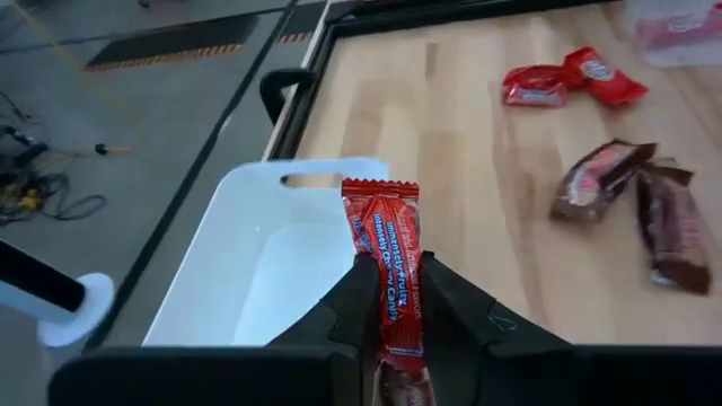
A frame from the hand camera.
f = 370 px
1. If a tool sweeps the red candy bar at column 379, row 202 leftward in the camera image, does the red candy bar get closer to the dark brown candy at column 595, row 181? Format: JSON
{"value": "no"}
2. If a pan meant to centre the dark brown candy at column 595, row 181 went the wrong way, which edge of the view would the dark brown candy at column 595, row 181 drift toward, right or left? Format: JSON
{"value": "right"}
3. Moving straight at a fixed speed, which of the dark brown candy at column 595, row 181 or the red candy bar would take the camera fewer seconds to touch? Format: JSON
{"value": "the red candy bar"}
4. If a sensor reports each object's distance from the lens in meters, which reading would be higher, the dark brown candy at column 595, row 181 or the red candy bar? Format: JSON
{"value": "the dark brown candy"}
